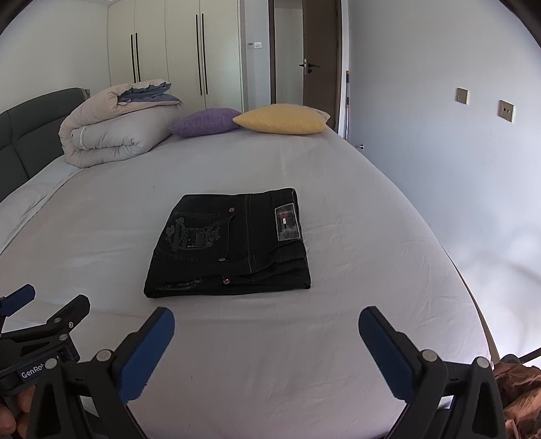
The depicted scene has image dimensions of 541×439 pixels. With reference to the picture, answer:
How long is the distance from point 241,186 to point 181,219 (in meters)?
0.24

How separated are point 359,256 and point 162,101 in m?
1.47

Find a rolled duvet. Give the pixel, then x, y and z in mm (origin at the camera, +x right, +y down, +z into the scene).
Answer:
(112, 135), at (-833, -474, 929)

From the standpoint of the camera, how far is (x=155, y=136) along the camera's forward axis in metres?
1.10

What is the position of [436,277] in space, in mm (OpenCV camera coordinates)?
(292, 93, 307)

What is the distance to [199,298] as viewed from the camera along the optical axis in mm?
300

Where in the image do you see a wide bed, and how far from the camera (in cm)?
(302, 373), 20.8 cm

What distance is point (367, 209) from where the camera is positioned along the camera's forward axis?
48.3 centimetres

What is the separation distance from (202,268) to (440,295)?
0.38m

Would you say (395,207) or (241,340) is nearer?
(241,340)

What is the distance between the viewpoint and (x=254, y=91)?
294.2cm

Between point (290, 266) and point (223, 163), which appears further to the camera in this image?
point (223, 163)

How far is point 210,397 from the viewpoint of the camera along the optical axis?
0.18m

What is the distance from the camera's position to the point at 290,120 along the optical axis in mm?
1076

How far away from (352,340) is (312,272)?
126 millimetres

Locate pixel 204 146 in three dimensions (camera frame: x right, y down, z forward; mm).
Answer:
(-313, -357, 1012)

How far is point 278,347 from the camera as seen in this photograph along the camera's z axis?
0.782ft

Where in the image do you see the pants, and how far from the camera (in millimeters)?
(229, 241), 356 millimeters

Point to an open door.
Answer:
(320, 59)

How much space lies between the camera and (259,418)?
16.4cm

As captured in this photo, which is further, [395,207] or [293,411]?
[395,207]
